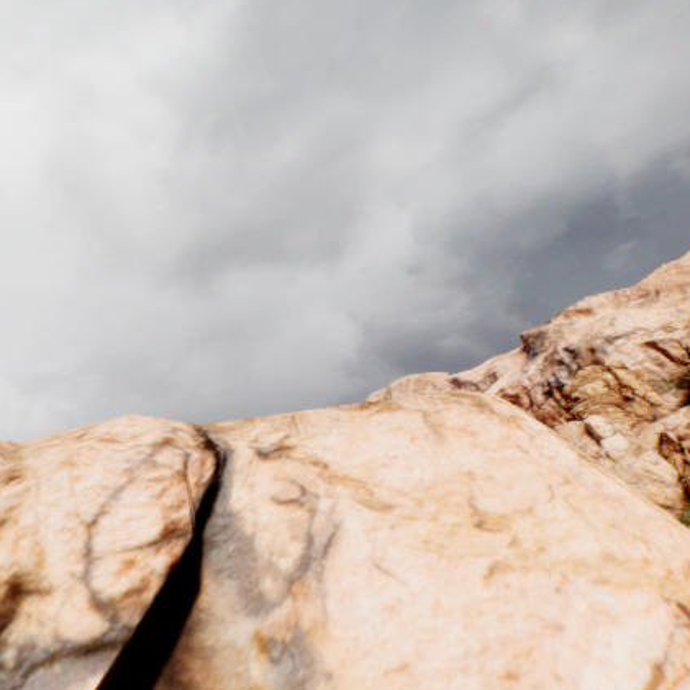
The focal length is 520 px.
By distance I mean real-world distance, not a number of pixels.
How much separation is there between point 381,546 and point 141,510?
320 cm

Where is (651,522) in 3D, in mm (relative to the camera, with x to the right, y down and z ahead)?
(4475, 2647, 8436)

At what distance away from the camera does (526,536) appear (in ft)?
25.4

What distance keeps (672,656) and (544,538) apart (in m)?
1.76

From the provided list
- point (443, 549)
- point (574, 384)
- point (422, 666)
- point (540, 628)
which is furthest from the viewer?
point (574, 384)

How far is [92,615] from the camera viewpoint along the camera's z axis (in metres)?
4.75

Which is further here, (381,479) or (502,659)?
(381,479)

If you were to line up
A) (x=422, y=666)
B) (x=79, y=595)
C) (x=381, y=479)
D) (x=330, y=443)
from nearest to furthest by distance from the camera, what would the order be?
(x=79, y=595) → (x=422, y=666) → (x=381, y=479) → (x=330, y=443)

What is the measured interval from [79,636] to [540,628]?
513cm

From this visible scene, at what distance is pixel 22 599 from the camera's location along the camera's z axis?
4.46m

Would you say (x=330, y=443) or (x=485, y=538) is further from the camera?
(x=330, y=443)

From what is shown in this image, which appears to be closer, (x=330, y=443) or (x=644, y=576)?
(x=644, y=576)

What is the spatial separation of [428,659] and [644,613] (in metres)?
2.89

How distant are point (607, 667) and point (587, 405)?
4955 centimetres

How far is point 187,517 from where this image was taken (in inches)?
242

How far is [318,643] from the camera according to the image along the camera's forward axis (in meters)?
6.02

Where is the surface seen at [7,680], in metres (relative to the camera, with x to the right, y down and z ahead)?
(-2.67, 2.66, 3.91)

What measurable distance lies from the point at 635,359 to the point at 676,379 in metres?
4.02

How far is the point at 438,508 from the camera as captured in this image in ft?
26.1

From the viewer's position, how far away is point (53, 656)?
4.29 meters

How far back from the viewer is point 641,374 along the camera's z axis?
2021 inches

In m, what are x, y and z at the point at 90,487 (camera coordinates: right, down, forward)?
(-3.07, 1.73, 6.01)

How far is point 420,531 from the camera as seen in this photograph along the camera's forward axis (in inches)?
297
